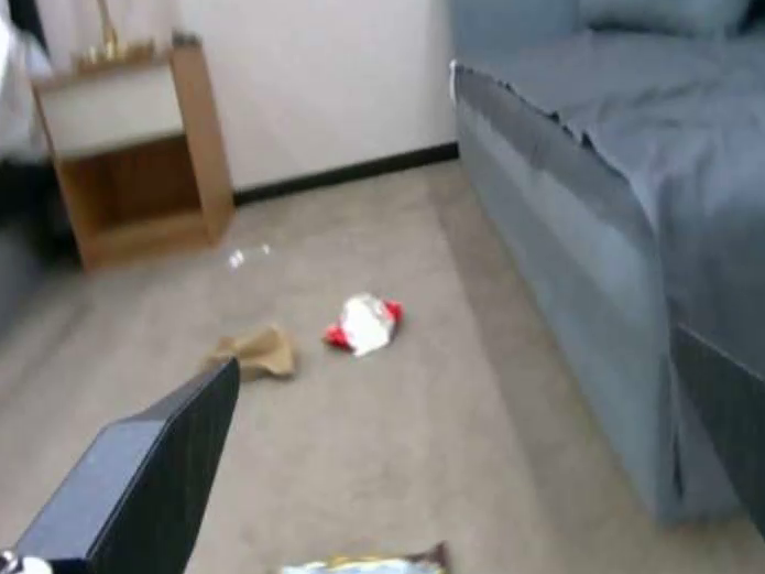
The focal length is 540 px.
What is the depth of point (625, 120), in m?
0.642
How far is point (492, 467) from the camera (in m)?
0.732
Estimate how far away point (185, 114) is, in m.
1.558
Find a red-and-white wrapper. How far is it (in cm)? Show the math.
Location: (364, 331)
Edge pixels: (342, 314), (393, 336)
Size in the image = √((393 − 342)² + (336 − 314)²) = 56 px
Actual size ≈ 10.3 cm
Distance from the camera = focal length × actual size / size in the image = 540 × 10.3 / 56 = 99.3 cm
